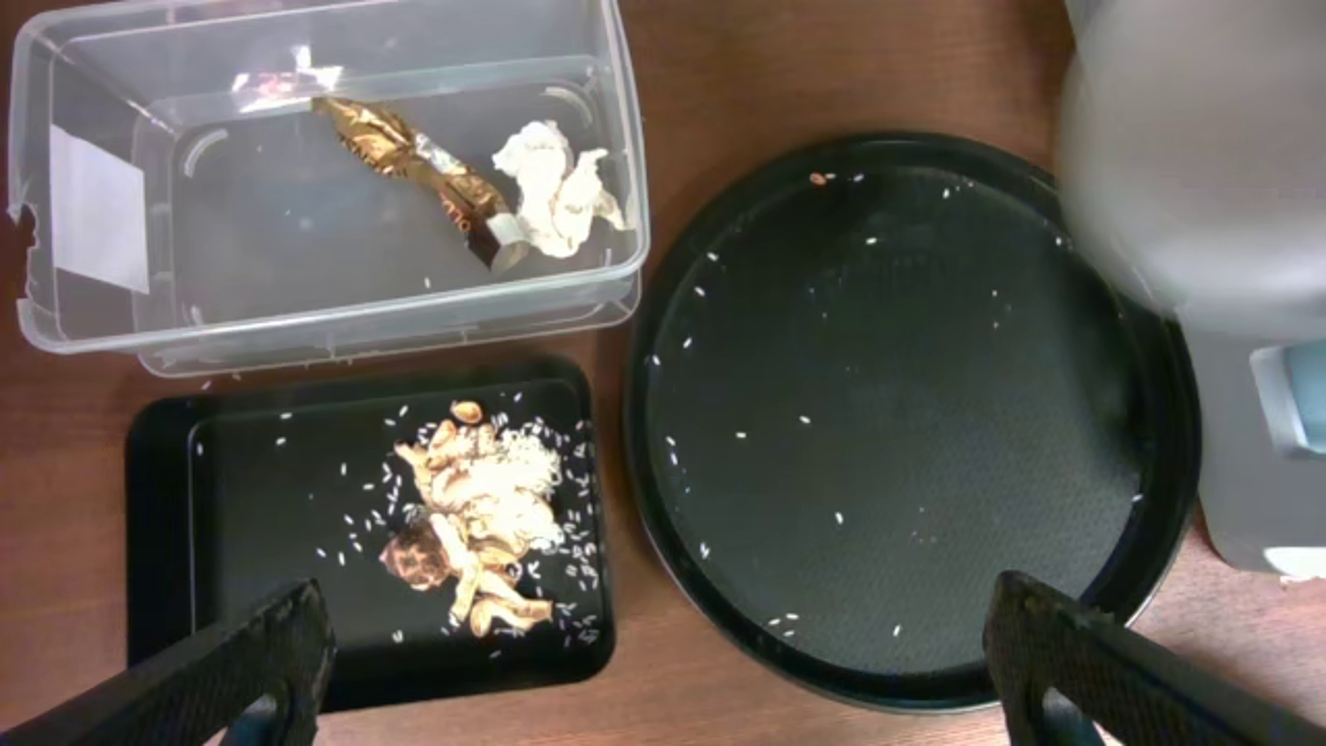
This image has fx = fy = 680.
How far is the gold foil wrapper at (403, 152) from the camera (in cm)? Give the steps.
Physical size ≈ 15.0 cm
Edge pixels: (337, 97), (525, 255)
Size in pixels = √((525 - 337)² + (255 - 97)²) = 246 px
Distance from the camera = focal length · physical size / size in pixels = 680 · 15.0 / 246 = 41.5 cm
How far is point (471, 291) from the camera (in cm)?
34.0
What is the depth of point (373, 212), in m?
0.44
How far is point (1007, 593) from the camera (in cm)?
9.1
